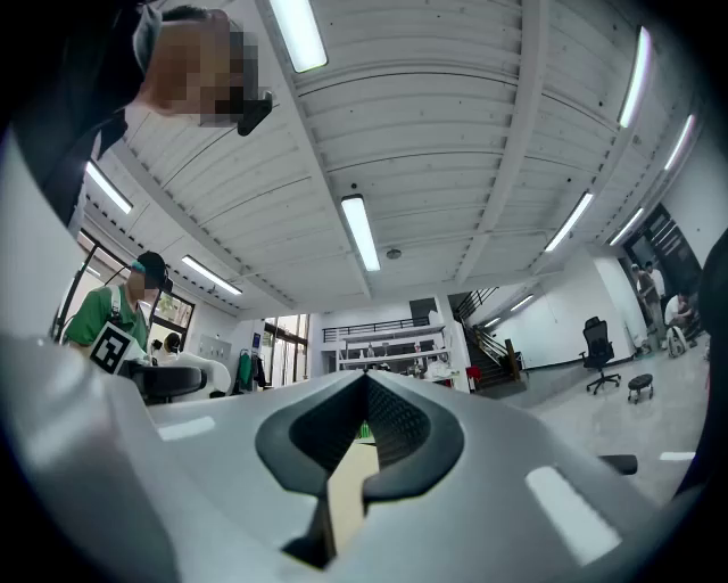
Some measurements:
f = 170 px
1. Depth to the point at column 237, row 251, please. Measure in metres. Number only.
2.14
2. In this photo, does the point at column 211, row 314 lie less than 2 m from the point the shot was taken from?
No
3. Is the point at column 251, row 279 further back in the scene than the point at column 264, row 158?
Yes
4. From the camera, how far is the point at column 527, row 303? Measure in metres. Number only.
3.62
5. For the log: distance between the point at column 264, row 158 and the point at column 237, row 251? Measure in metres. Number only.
1.53
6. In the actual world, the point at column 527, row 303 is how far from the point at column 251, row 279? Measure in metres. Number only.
6.38
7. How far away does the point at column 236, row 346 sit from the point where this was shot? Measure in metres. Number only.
3.71
